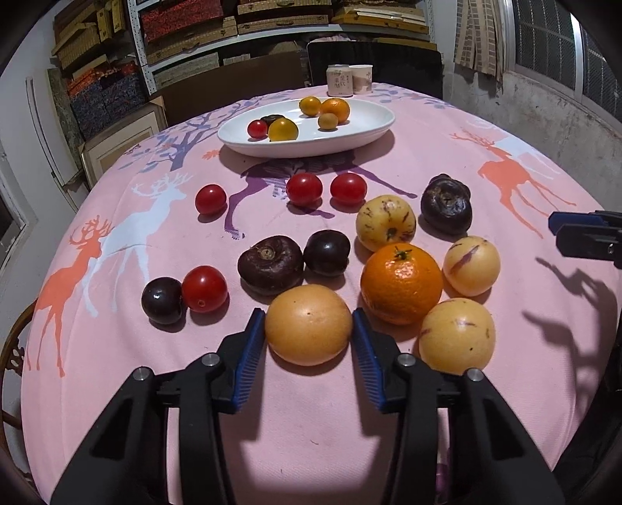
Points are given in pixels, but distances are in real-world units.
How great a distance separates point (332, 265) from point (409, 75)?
1.70 metres

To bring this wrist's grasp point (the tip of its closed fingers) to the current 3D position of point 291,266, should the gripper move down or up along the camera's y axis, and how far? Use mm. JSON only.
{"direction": "up", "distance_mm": 28}

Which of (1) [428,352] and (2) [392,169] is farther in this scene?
(2) [392,169]

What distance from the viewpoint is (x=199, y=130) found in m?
0.43

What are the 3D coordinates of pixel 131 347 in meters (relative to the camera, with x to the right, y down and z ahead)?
(-0.123, 0.064, 0.124)

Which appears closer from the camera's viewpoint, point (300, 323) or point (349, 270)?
point (300, 323)

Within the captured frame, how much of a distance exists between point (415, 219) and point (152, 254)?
0.22 m

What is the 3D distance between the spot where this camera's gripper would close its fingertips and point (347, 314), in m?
0.03

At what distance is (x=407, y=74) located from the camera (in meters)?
1.13

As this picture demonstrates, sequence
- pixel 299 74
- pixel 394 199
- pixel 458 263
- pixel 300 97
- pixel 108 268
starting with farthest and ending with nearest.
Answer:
pixel 299 74, pixel 300 97, pixel 108 268, pixel 394 199, pixel 458 263

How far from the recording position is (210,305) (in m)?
0.13

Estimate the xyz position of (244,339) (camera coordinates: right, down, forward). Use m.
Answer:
(-0.026, 0.035, 0.092)

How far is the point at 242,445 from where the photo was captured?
8.7 cm

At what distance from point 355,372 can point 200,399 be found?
8.0cm

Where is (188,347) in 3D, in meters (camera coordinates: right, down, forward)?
(-0.075, 0.057, 0.129)

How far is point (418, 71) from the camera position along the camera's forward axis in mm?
1123

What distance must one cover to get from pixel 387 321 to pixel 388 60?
5.336ft

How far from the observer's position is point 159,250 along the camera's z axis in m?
0.19

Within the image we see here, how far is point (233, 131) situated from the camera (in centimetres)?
32.0

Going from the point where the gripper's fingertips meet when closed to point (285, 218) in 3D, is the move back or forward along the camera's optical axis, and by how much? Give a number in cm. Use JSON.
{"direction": "forward", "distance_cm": 7.0}

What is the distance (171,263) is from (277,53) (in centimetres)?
150.2

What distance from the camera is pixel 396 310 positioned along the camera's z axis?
10.9 cm

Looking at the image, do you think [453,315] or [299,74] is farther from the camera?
[299,74]

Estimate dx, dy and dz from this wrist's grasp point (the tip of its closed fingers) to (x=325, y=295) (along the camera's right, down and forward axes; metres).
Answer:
(0.009, -0.016, -0.017)

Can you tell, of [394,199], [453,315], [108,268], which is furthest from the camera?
[108,268]

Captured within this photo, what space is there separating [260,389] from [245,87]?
145.5cm

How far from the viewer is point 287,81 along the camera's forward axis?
112.1 cm
